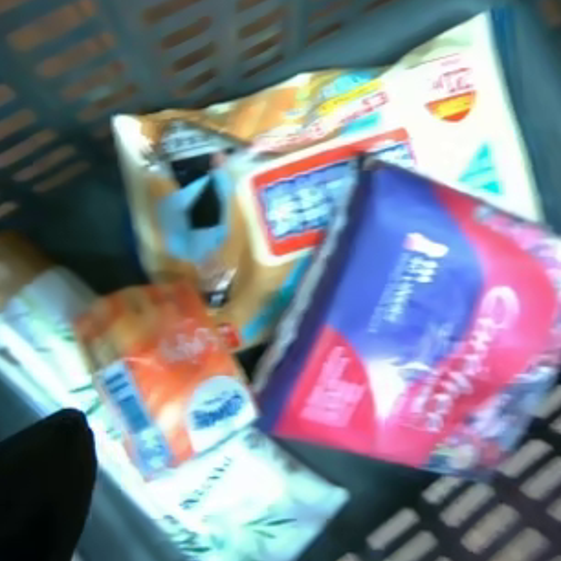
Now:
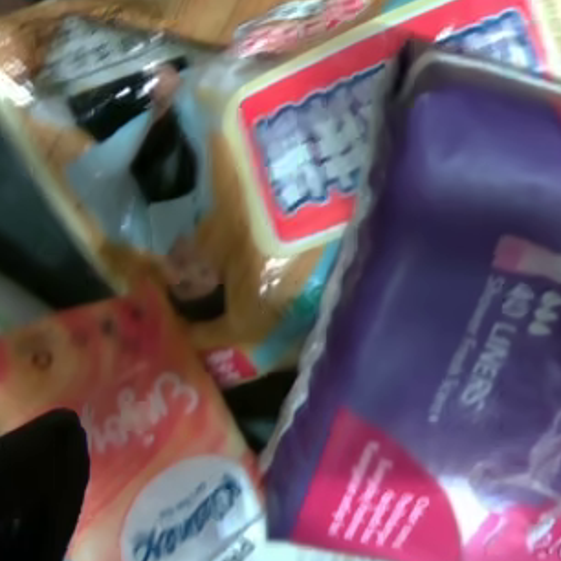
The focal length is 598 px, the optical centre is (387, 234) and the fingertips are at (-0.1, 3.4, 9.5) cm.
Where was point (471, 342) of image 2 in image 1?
[391, 286]
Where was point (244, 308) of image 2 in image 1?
[243, 299]
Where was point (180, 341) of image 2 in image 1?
[204, 315]
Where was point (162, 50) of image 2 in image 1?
[222, 142]
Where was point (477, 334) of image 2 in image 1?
[395, 282]
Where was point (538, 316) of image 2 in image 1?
[423, 273]
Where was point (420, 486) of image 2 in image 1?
[361, 376]
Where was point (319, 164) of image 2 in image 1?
[299, 212]
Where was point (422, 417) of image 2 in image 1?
[365, 329]
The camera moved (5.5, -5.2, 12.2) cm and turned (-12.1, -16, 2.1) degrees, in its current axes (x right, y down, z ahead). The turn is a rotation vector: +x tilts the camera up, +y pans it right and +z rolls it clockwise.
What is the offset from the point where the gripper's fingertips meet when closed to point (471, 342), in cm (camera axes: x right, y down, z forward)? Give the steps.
In image 1: (391, 286)
Lens distortion: small
Corrected for the turn = (391, 286) rotated by (12.1, 16, -2.1) degrees = (563, 154)
Disparity in y = 154 - 342 = -188 px
Pixels from centre = 154 - 234 = -80 px
Depth = (focal length * move down - pixels from centre * move ahead) / disparity = (598 * (-5.2) - (-80) * 12.2) / (-188) = (-3109.6 - (-976)) / (-188) = -2133.6 / (-188) = 11.3 cm
Right of the camera = (x - centre x) * depth / focal length = (471 - 387) * 11.3 / 598 = 1.6 cm
Down from the camera = (y - centre y) * depth / focal length = (342 - 234) * 11.3 / 598 = 2.0 cm
From the fingertips = (right, down, depth) - fingertips = (1.6, 2.0, 11.3) - (-0.1, 3.4, 9.5) = (1.7, -1.4, 1.8) cm
Is that point where the fingertips would close? no
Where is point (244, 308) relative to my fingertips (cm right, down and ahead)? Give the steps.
In image 1: (243, 299)
Lens distortion: small
Corrected for the turn = (243, 299) rotated by (12.1, 16, -2.1) degrees = (413, 173)
Disparity in x = 413 - 244 = 169 px
Pixels from centre = 413 - 387 = 26 px
Depth = (focal length * move right - pixels from centre * move ahead) / disparity = (598 * 5.5 - 26 * 12.2) / 169 = (3289 - 317.2) / 169 = 2971.8 / 169 = 17.6 cm
Right of the camera = (x - centre x) * depth / focal length = (244 - 387) * 17.6 / 598 = -4.2 cm
Down from the camera = (y - centre y) * depth / focal length = (308 - 234) * 17.6 / 598 = 2.2 cm
From the fingertips = (right, down, depth) - fingertips = (-4.2, 2.2, 17.6) - (-0.1, 3.4, 9.5) = (-4.1, -1.2, 8.1) cm
Is that point where the fingertips would close? no
